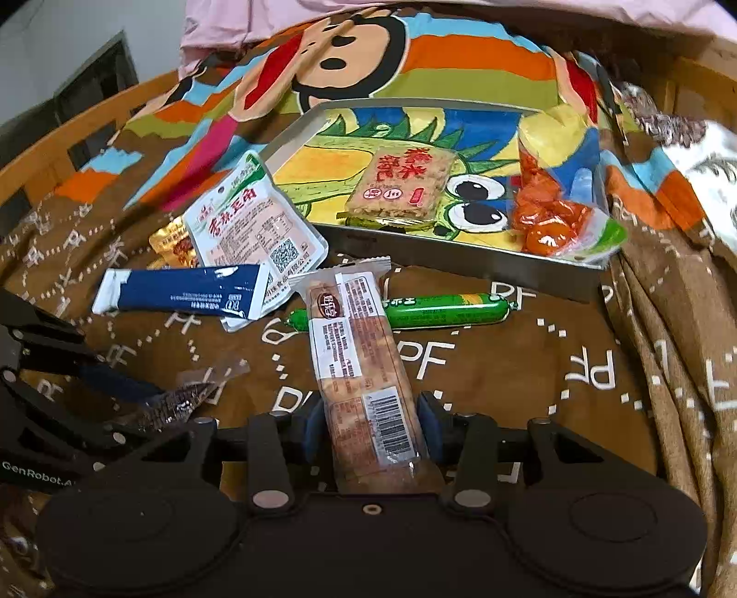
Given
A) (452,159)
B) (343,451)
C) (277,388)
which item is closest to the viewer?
(343,451)

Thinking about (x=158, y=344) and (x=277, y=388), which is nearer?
(x=277, y=388)

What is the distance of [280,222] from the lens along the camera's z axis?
9.90 inches

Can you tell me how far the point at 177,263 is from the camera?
0.882ft

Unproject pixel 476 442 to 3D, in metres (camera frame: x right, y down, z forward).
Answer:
(0.025, 0.030, 0.077)

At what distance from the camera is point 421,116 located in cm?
37.9

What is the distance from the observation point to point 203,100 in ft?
1.908

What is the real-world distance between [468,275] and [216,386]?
0.577 ft

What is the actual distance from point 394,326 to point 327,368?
7.2cm

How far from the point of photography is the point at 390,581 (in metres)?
0.038

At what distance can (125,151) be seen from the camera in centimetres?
42.2

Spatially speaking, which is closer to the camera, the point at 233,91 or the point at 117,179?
the point at 117,179

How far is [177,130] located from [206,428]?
2.043 feet

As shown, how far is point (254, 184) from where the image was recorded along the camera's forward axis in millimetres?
269

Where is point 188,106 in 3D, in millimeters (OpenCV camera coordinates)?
(-395, -454, 558)

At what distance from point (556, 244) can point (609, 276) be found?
45 mm

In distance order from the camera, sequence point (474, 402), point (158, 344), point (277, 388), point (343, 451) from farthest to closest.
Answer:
point (158, 344)
point (277, 388)
point (474, 402)
point (343, 451)

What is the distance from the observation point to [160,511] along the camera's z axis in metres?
0.045

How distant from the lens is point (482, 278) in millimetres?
220

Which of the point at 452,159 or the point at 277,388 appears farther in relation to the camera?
the point at 452,159

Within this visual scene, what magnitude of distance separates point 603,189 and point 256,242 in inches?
11.09

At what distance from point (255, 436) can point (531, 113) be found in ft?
1.357

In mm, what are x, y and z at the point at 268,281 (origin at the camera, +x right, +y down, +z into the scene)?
(-75, -26, 240)
